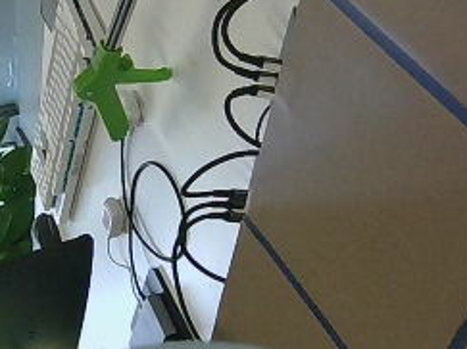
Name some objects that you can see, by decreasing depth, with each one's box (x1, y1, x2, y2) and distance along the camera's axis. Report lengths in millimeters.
1. black power adapter: [129, 268, 192, 349]; 1163 mm
2. black cable: [177, 203, 240, 284]; 956 mm

